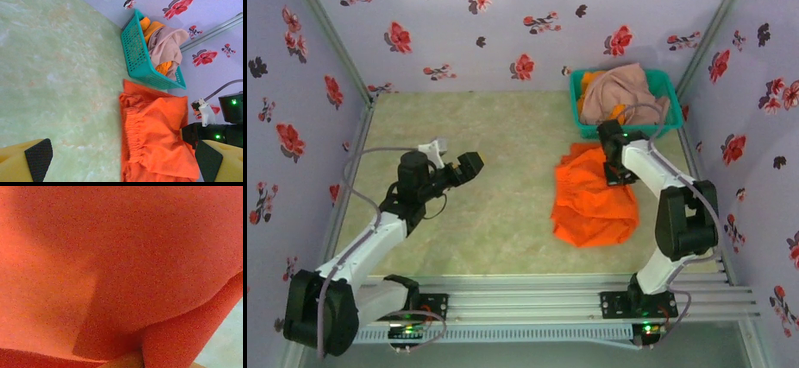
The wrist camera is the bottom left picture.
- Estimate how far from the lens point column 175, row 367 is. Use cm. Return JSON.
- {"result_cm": 7.6}
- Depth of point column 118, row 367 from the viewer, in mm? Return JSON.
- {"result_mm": 80}
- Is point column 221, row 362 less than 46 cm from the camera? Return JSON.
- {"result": true}
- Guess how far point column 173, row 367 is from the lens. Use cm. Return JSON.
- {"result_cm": 7.6}
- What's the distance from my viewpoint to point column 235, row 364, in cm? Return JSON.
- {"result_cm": 23.4}
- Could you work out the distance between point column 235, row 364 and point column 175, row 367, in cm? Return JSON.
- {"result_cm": 19.4}
